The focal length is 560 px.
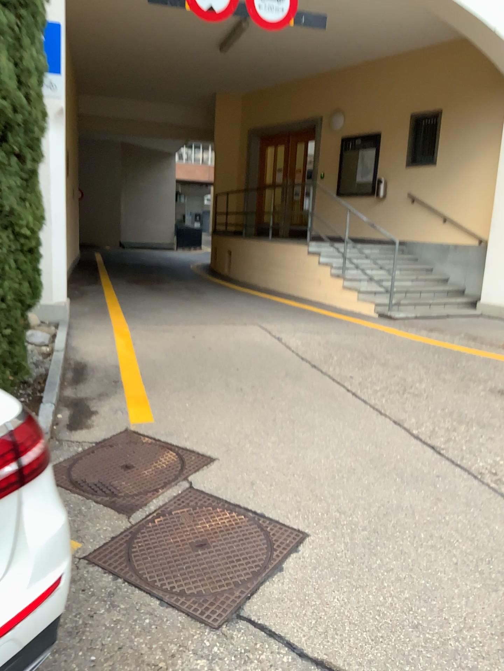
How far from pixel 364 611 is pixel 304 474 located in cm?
105

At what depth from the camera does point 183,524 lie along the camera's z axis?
2.57 meters

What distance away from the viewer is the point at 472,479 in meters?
3.13

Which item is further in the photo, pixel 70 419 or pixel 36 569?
pixel 70 419

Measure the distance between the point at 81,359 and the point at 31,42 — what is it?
2506 mm

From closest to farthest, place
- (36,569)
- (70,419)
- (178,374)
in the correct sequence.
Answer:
1. (36,569)
2. (70,419)
3. (178,374)

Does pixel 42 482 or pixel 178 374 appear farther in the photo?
pixel 178 374

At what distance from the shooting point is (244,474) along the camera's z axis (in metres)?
3.07

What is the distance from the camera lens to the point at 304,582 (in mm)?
2227

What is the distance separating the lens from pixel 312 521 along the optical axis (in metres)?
2.64

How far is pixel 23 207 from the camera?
3.14 m

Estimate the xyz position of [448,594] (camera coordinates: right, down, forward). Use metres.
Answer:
(0.77, 1.04, 2.18)

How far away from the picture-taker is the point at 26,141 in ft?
9.94

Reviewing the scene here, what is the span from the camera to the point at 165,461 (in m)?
3.15

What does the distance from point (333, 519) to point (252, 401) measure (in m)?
1.55

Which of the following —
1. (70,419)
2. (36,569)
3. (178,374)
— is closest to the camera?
(36,569)

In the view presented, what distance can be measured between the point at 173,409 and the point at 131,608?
190cm

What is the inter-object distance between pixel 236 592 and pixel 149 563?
395 millimetres

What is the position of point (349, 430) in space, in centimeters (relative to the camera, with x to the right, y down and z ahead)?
(65, 68, 373)

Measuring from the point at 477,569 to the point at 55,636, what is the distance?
1.68m

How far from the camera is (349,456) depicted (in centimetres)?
335

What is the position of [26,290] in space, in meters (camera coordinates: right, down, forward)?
(-1.32, -0.22, 3.30)
